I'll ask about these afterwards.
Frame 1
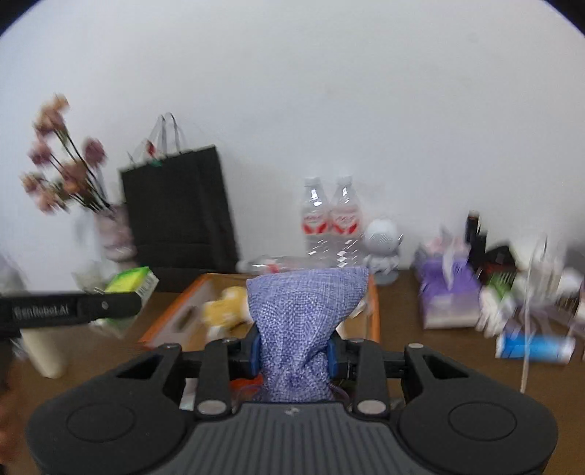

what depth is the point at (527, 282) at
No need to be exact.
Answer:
Maybe 42 cm.
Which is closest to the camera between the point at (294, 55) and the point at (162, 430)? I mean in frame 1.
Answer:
The point at (162, 430), it seems.
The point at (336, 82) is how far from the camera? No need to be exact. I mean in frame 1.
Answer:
It's about 47 cm away.
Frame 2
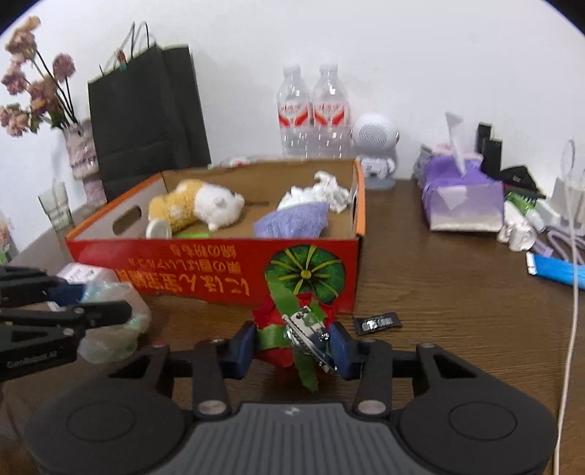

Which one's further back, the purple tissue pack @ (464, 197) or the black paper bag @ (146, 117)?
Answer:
The black paper bag is the more distant one.
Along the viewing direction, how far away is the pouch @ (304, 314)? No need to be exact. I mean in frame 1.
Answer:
Close to 12 cm.
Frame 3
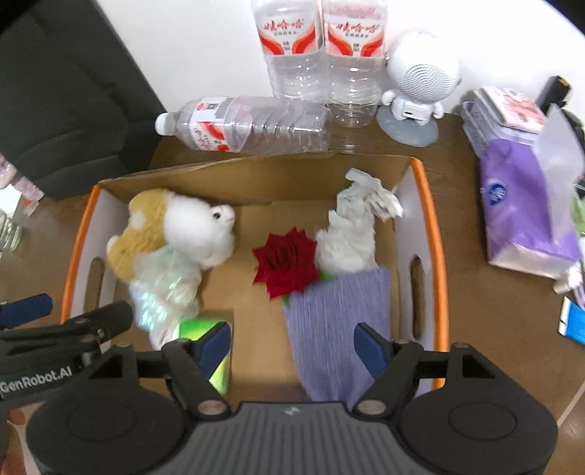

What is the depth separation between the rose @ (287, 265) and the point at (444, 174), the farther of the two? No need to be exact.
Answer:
Just about 5 cm.
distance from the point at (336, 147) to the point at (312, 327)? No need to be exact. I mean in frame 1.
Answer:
The distance is about 51 cm.
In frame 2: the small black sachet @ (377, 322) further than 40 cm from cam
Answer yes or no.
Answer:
no
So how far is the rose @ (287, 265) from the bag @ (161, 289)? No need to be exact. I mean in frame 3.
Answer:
That's roughly 11 cm.
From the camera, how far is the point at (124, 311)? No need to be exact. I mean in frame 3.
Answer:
Approximately 14 cm.
